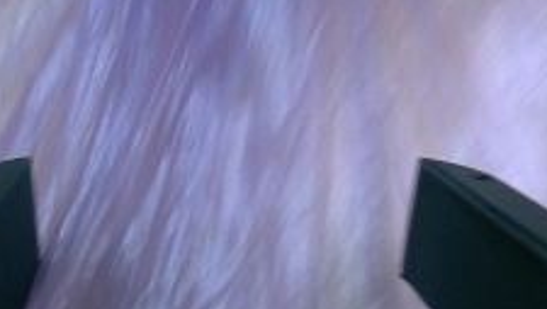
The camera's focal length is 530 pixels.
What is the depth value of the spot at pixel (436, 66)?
0.166 m.

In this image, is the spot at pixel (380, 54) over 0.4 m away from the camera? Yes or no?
No.

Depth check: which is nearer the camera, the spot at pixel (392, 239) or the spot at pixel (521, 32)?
The spot at pixel (392, 239).

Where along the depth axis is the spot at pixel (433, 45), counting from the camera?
0.169 m.

